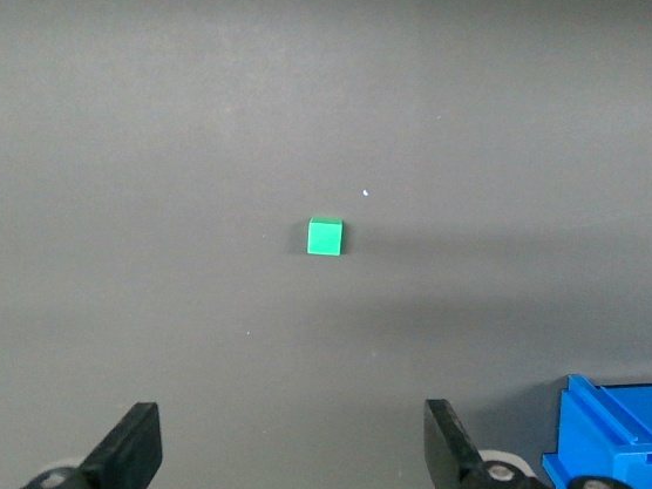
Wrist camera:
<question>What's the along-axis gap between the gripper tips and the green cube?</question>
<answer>about 34.5 cm</answer>
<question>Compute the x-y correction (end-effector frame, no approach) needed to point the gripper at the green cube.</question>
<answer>right 1.3 cm, up 6.3 cm</answer>
